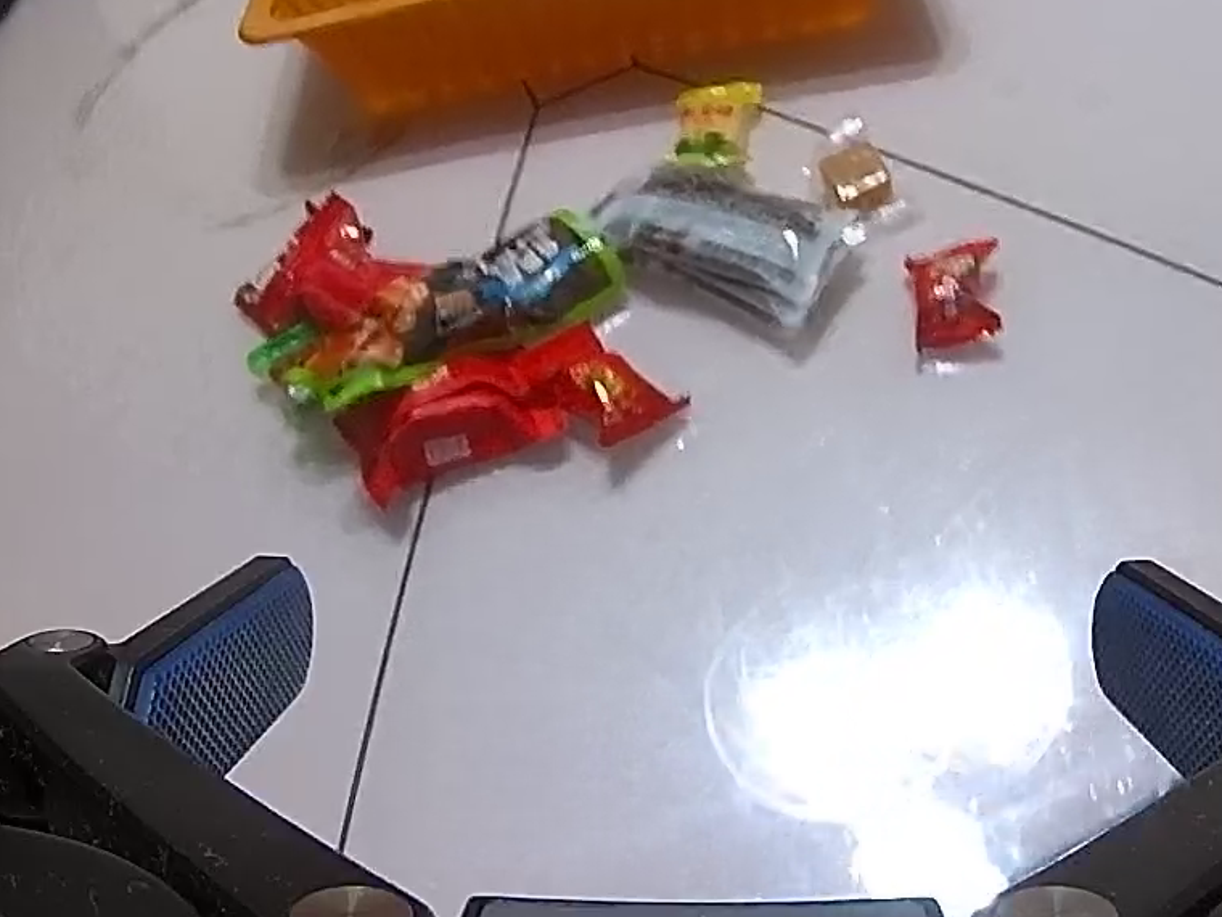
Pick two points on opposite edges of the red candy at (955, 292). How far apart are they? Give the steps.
Actual size ~ 3.2 cm
Opposite edges: (949, 246), (963, 344)
Size in the image = sqrt((963 - 949)**2 + (344 - 246)**2) = 99 px
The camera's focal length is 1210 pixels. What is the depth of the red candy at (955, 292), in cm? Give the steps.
Distance from the camera = focal length * actual size / size in the image = 1210 * 3.2 / 99 = 39.1 cm
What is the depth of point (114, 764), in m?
0.068
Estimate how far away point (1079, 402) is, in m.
0.358
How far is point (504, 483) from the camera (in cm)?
37.4
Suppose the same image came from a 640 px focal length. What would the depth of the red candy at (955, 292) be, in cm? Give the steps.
Distance from the camera = focal length * actual size / size in the image = 640 * 3.2 / 99 = 20.7 cm
